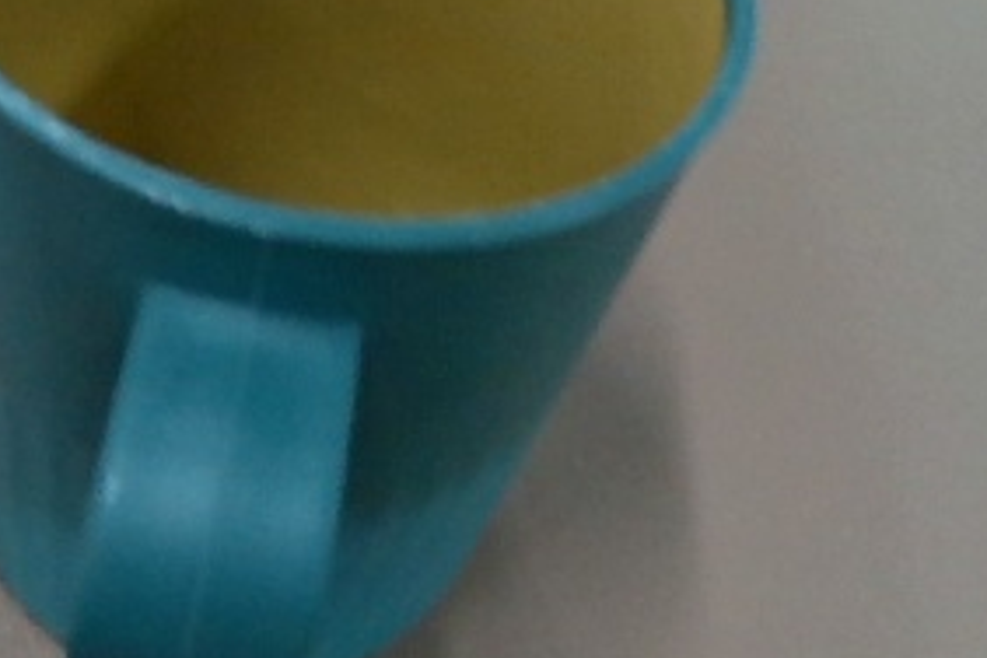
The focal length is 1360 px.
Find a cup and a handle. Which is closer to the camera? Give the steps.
Cup: pixel (330, 22), depth: about 17.4 cm
Handle: pixel (211, 530), depth: about 9.6 cm
Depths: 9.6 < 17.4
Closer to the camera: handle
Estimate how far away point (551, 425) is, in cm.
20.6
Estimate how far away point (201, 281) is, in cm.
10.3
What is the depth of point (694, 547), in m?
0.198
